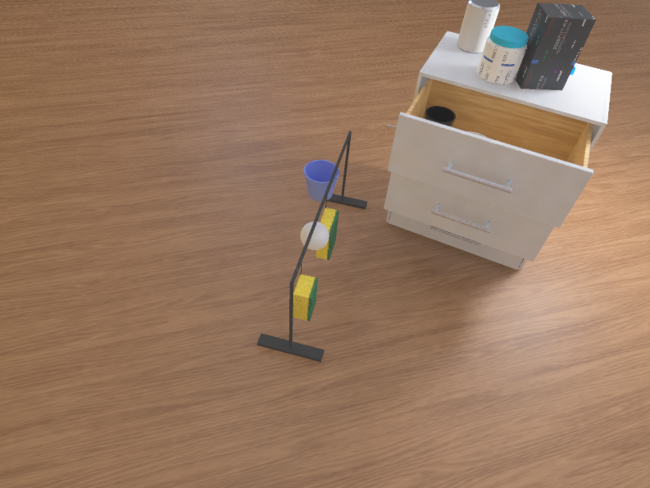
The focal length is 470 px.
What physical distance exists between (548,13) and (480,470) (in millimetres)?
947

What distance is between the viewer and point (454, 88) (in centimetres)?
115.8

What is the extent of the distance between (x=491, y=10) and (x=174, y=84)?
1282mm

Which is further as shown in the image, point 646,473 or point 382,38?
point 382,38

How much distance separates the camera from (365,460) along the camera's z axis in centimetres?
98.2

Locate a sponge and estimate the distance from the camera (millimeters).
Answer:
(331, 228), 1137 millimeters

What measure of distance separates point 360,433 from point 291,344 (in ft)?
0.827

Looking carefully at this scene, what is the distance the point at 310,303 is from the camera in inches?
39.86

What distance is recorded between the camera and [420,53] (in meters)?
2.214

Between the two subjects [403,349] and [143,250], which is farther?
[143,250]

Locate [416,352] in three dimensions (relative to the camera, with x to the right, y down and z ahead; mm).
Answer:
(225, 265, 1159)

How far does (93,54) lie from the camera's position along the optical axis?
202.0 centimetres

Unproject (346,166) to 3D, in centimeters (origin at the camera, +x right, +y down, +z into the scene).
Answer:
(6.3, -22.6, 139.5)

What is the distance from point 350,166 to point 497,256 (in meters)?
0.576

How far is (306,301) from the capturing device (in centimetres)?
100.9

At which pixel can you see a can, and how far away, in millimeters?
[477, 24], 1114 millimeters

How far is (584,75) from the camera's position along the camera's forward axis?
1.128 meters

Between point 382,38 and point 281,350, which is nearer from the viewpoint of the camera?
point 281,350

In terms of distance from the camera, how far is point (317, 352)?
3.702 ft
